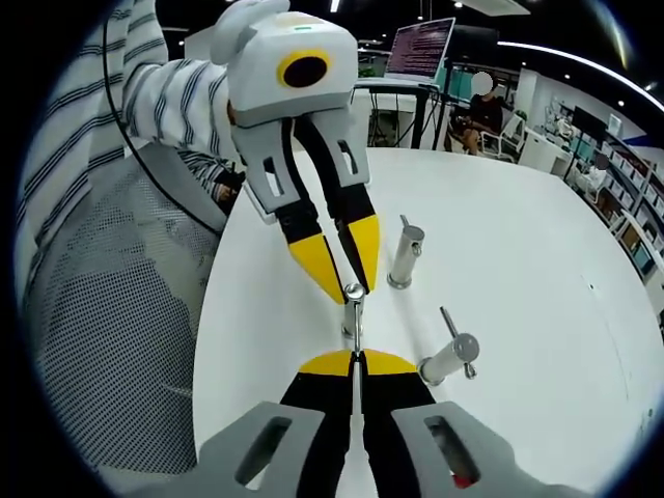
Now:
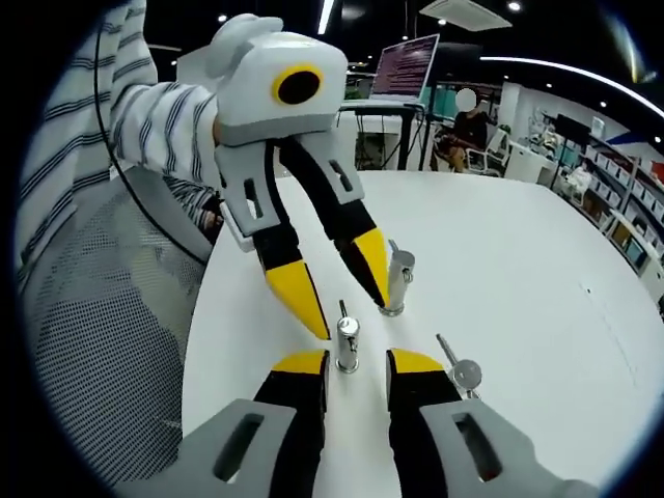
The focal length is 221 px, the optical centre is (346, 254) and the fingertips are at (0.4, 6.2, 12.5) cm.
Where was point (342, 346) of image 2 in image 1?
[348, 311]
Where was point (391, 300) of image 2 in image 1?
[399, 273]
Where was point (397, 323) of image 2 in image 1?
[404, 295]
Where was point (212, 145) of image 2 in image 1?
[227, 122]
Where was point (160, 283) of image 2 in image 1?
[172, 255]
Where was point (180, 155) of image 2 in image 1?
[197, 128]
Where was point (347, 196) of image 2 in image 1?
[351, 179]
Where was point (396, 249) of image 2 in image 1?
[407, 224]
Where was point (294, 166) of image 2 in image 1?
[307, 144]
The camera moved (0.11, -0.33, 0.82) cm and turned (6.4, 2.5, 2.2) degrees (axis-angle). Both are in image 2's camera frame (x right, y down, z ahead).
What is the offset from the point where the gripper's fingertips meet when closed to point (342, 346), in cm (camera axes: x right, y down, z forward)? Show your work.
Match in image 1: (348, 311)
Lens distortion: small
Without the rotation = (348, 311) rotated by (-6.4, -2.5, -2.2) degrees = (341, 338)
Disparity in y = 338 - 346 = -8 px, too small to triangulate
Depth by eye ≈ 13.4 cm
Right of the camera ≈ -0.2 cm
Down from the camera ≈ 5.9 cm
Offset = (right, down, depth) - fingertips = (-0.2, 5.9, 13.4) - (0.4, 6.2, 12.5) = (-0.6, -0.3, 0.9) cm
Would closing now pinch that exact spot? maybe
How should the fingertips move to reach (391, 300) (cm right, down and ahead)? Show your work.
Match in image 1: (399, 273)
Lens distortion: small
Without the rotation = (399, 273) rotated by (-6.4, -2.5, -2.2) degrees = (391, 296)
Disparity in y = 296 - 300 = -4 px, too small to triangulate
Depth by eye ≈ 19.0 cm
Right of the camera ≈ 4.0 cm
Down from the camera ≈ 4.1 cm
Offset = (right, down, depth) - fingertips = (4.0, 4.1, 19.0) - (0.4, 6.2, 12.5) = (3.6, -2.1, 6.5) cm
Would closing now pinch that exact spot? no
